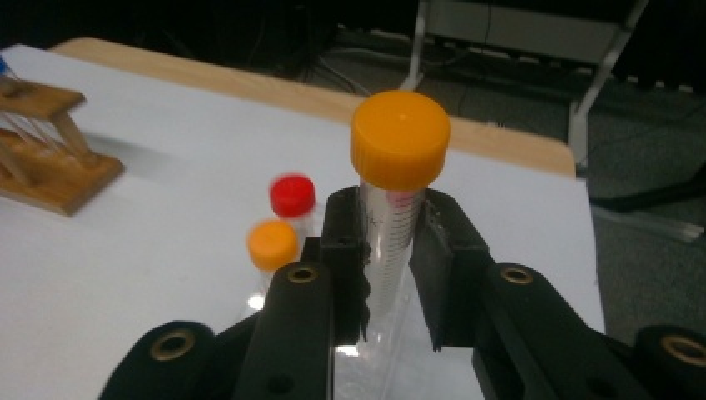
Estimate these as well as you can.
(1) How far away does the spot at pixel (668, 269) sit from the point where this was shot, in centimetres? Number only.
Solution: 103.7
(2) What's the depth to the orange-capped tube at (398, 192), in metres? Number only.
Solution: 0.069
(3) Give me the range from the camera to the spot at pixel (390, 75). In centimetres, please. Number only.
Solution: 179.9
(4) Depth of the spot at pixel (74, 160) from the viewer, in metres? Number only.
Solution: 0.344
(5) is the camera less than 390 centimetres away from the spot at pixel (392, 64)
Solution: yes
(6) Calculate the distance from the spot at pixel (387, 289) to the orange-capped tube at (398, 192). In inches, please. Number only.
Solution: 1.9
